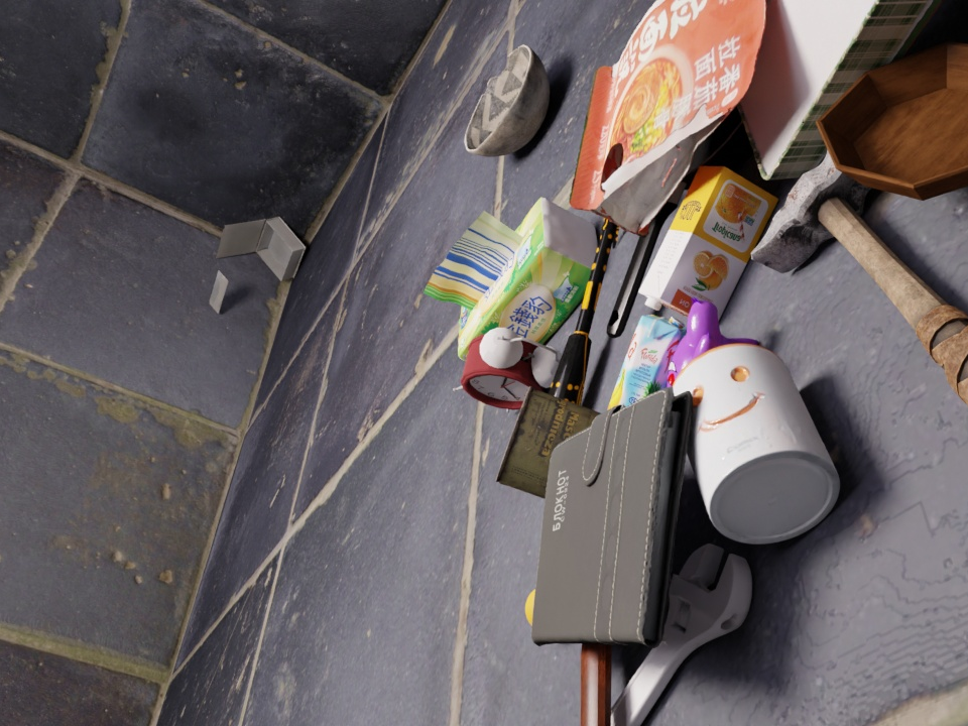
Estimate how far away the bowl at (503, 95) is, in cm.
140.4
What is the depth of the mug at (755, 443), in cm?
59.1
